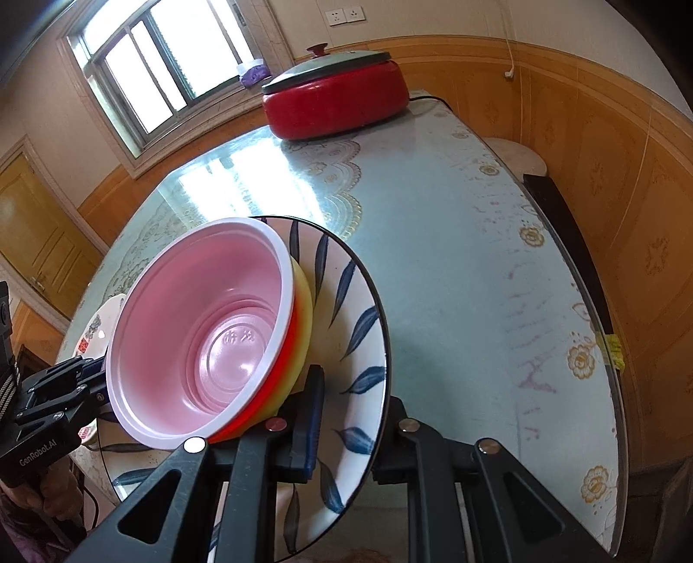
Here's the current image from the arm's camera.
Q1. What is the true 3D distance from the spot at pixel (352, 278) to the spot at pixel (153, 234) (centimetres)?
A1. From the spot at pixel (352, 278) to the spot at pixel (153, 234) it is 56.8 centimetres.

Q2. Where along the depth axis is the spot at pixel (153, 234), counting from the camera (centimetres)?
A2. Along the camera's viewing axis, the spot at pixel (153, 234) is 46.8 centimetres out.

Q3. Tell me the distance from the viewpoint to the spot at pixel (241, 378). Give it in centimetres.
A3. The estimated depth of the spot at pixel (241, 378) from the camera is 12.5 centimetres.

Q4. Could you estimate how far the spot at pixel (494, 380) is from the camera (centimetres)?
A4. Relative to the camera, the spot at pixel (494, 380) sits at a depth of 15.0 centimetres.

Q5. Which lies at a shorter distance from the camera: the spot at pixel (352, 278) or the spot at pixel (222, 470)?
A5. Measured from the camera, the closer of the spot at pixel (352, 278) and the spot at pixel (222, 470) is the spot at pixel (222, 470).

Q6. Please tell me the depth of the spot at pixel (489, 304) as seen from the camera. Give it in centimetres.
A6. The spot at pixel (489, 304) is at a depth of 18.1 centimetres.

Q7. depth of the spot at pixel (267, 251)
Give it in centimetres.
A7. Relative to the camera, the spot at pixel (267, 251) sits at a depth of 12.3 centimetres.

